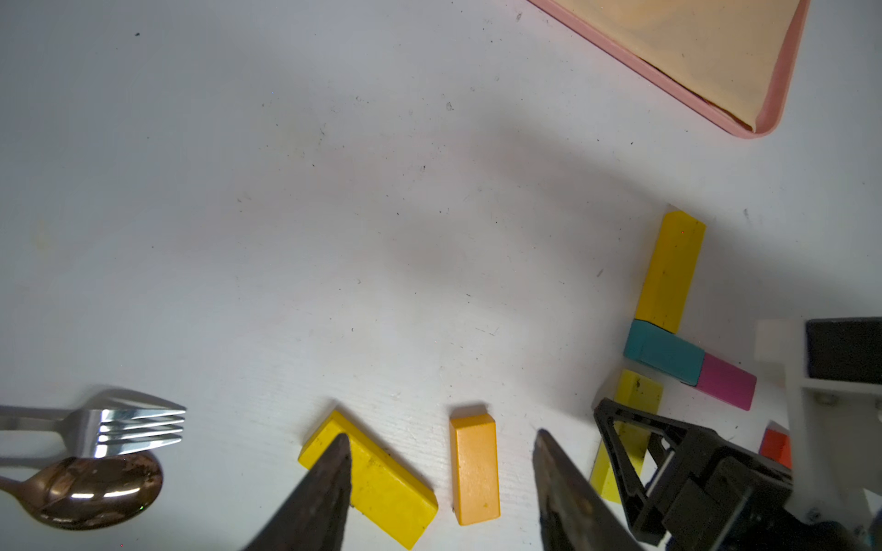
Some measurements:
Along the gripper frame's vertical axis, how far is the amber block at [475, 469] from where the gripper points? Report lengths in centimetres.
The TCP, moving up or down in the gripper frame to center on the amber block at [475, 469], needs to go 11.5 cm down.
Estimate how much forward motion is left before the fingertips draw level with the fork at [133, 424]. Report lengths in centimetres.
5.6 cm more.
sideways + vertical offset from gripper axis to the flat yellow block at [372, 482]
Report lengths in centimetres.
Move the gripper 4.1 cm left and 10.6 cm down.
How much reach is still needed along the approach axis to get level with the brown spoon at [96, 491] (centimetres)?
Something like 3.7 cm.
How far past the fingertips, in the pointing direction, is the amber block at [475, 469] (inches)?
About 2.5 in, forward only.
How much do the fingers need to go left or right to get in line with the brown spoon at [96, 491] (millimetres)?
About 187 mm left, I think.
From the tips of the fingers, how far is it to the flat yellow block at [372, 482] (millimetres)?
Estimated at 125 mm.
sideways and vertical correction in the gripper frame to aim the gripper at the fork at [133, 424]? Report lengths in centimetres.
The sideways and vertical offset from the gripper's axis to the fork at [133, 424] is 17.2 cm left and 6.3 cm down.
